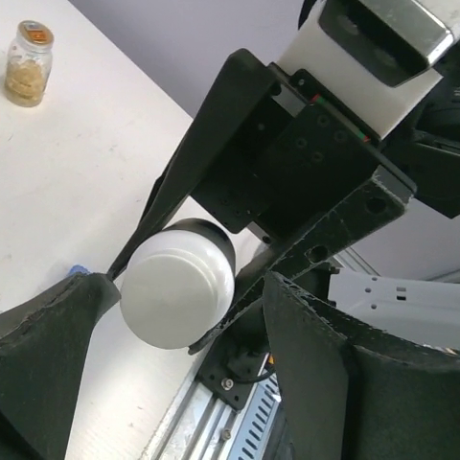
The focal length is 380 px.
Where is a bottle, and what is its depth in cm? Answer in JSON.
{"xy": [178, 285], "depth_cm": 14.6}
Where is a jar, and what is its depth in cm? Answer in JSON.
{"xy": [29, 57], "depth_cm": 43.3}
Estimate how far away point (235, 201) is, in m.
0.219
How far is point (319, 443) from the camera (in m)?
0.086
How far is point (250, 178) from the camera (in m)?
0.203
